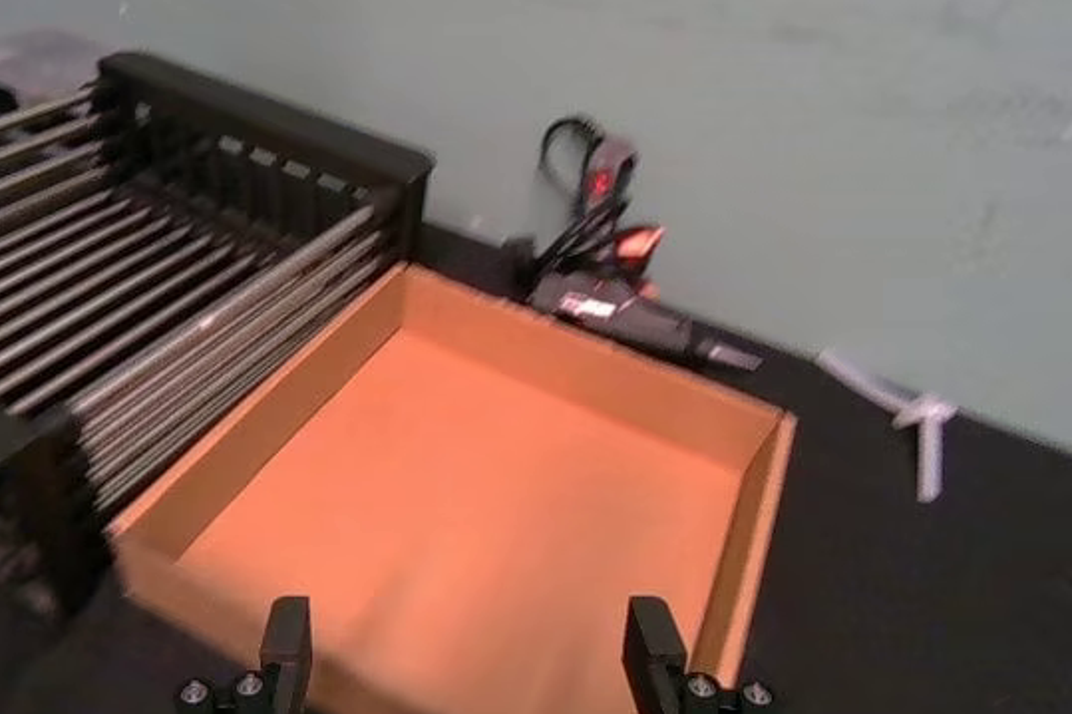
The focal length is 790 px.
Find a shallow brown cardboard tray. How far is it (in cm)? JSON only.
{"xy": [466, 472], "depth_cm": 34.8}
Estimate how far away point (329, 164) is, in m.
0.39
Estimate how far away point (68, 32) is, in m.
0.57
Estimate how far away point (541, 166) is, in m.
0.45
